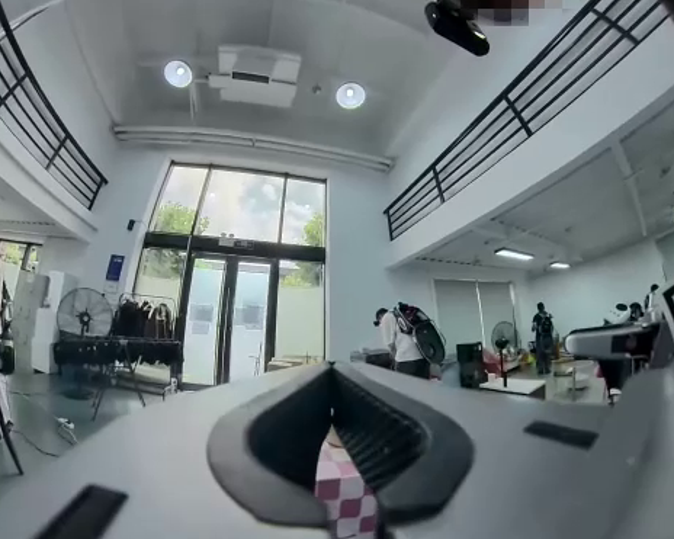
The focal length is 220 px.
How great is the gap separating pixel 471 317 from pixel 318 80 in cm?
629.3

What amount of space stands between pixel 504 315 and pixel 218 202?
7663 mm

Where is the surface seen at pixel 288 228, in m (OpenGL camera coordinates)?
(-0.966, 0.805, -4.226)

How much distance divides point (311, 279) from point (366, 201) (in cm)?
213.1

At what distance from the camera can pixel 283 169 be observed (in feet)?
14.450

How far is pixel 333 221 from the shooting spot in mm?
4327

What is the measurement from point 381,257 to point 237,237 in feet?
9.367

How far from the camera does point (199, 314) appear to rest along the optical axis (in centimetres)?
337.5

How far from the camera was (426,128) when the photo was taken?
3437mm

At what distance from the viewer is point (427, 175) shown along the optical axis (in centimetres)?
342.8

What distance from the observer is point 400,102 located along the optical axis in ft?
12.422

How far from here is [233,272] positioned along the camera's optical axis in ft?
12.166

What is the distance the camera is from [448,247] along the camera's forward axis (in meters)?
3.902

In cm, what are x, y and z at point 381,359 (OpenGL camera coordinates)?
(62.9, -128.3, -299.4)

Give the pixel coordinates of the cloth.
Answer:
(344,493)

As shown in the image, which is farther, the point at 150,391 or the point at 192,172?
the point at 192,172

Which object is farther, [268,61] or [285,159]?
[285,159]

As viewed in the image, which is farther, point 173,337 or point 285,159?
point 285,159
